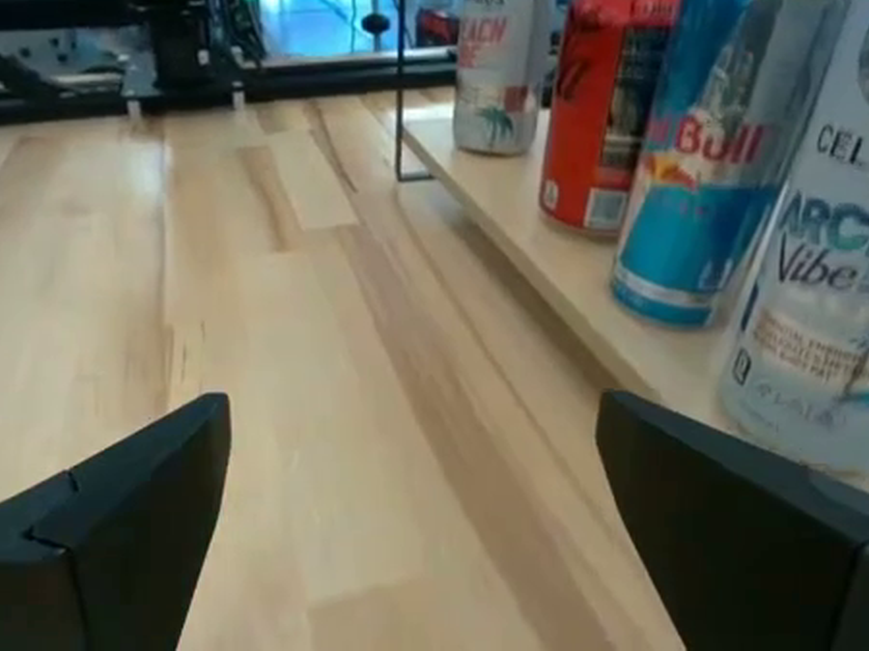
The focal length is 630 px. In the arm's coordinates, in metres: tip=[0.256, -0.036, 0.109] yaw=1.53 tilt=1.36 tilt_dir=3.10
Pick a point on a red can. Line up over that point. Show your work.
Red can: at (626, 4)
Where the gripper would land: below the image
Gap right in the image ≈ 0.102 m
Gap up in the image ≈ 0.211 m
Image right, in the arm's axes = (cos(yaw), sin(yaw)) = (cos(1.53), sin(1.53)) = (0.041, 0.999)
Image up, in the arm's axes = (-sin(yaw), cos(yaw)) = (-0.999, 0.041)
Move = gap right * image right + gap up * image up = 0.102 * (0.041, 0.999) + 0.211 * (-0.999, 0.041) = (-0.207, 0.111) m
Target = tip + move = (0.256, -0.036) + (-0.207, 0.111) = (0.049, 0.075) m
Length of the move = sqrt((-0.207)^2 + 0.111^2) = 0.235 m
Lined up already (within 0.02 m)? 0.235 >= 0.02, so no
